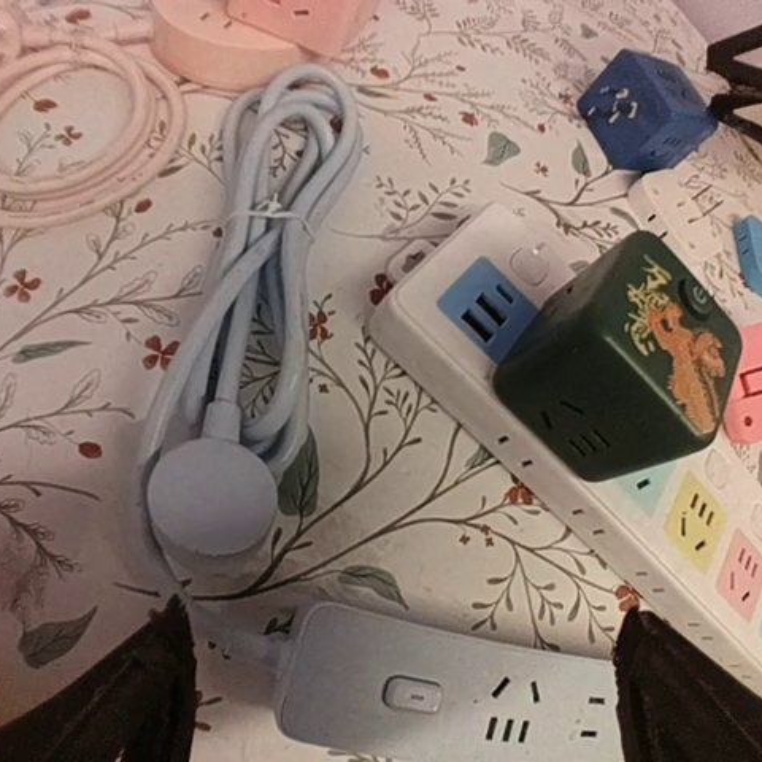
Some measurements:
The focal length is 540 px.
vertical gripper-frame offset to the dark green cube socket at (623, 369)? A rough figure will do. 0.03 m up.
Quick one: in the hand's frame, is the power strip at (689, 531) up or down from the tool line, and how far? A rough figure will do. 0.06 m down.
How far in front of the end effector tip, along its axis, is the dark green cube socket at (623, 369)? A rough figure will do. 0.06 m.
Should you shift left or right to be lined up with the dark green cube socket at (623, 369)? Right.
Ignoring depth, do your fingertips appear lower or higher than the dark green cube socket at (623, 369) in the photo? Lower.
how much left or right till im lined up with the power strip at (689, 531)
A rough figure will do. 0.12 m right.
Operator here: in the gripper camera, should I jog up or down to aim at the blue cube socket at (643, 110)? Up.
